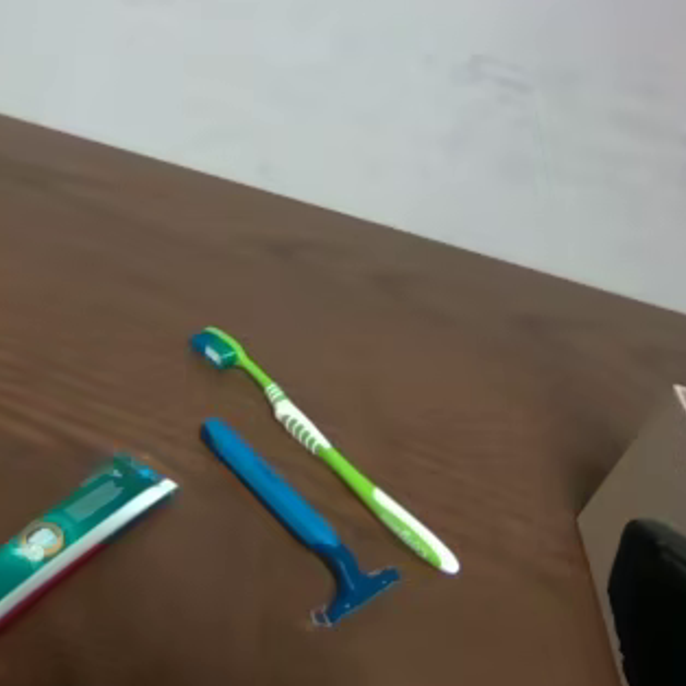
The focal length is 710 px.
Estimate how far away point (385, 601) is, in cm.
29.5
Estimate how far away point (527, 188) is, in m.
0.583
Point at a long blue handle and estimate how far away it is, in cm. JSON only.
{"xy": [304, 523], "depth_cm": 30.0}
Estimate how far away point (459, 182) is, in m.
0.589
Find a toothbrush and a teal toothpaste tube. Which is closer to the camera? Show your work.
Toothbrush: pixel (217, 348), depth: about 39.7 cm
Teal toothpaste tube: pixel (125, 490), depth: about 29.6 cm
Comparison: 29.6 < 39.7
Answer: teal toothpaste tube
